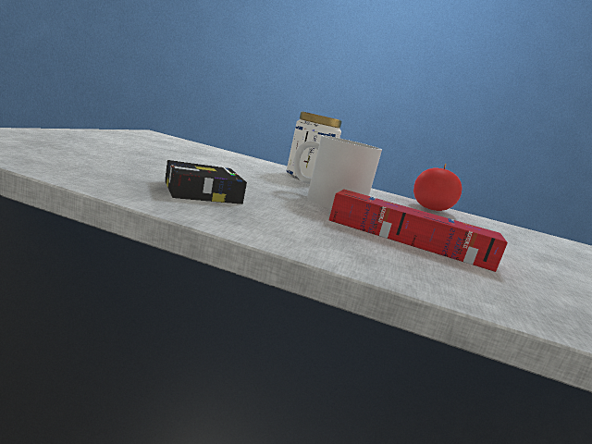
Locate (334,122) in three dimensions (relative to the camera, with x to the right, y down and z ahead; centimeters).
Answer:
(6.9, -17.8, 66.6)

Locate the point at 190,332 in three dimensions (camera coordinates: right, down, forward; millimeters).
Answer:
(-442, 461, 1548)

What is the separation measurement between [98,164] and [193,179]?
16.1 centimetres

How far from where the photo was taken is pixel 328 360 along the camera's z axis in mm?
1573

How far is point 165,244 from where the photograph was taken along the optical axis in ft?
1.139

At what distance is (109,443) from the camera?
3.330 feet

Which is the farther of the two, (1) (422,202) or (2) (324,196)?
(1) (422,202)

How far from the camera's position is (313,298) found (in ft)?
1.048

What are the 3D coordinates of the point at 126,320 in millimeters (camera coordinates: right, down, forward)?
(-701, 407, 1532)

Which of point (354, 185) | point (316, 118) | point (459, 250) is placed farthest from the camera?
point (316, 118)

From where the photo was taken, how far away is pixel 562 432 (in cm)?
146.0

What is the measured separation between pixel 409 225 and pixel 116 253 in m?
1.995

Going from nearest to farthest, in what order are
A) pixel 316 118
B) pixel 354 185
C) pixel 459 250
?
pixel 459 250, pixel 354 185, pixel 316 118

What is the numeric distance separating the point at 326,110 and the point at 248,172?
2.236m

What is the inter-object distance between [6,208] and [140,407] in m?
1.890

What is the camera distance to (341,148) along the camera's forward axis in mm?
504

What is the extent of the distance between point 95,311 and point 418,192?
143.3cm

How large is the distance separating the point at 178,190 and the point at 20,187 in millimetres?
153

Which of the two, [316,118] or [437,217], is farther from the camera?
[316,118]

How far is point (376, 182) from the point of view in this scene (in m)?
2.866

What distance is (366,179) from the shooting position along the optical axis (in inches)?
20.61

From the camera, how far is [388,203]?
1.535 ft

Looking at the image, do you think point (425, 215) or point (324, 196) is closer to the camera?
point (425, 215)
